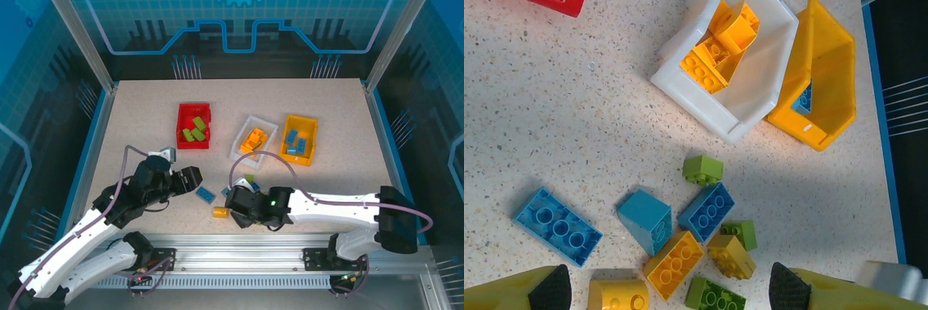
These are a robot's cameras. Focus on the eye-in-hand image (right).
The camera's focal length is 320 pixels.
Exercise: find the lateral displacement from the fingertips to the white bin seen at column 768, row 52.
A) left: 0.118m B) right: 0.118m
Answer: B) right: 0.118m
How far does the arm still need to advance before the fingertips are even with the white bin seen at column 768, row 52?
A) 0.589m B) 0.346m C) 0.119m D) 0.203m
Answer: B) 0.346m
